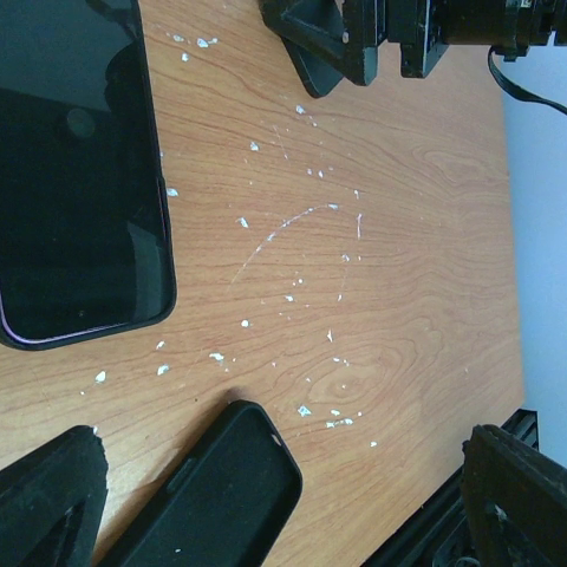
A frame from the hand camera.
Is the thick black phone case seen at <219, 513> further left than the gripper is? -> yes
Is the thick black phone case seen at <219, 513> higher or lower than the gripper's aim point in the wrist camera, and by what distance? -> down by 128 millimeters
how much further forward from the jaw tips to the thick black phone case seen at <219, 513> -> around 89 millimeters
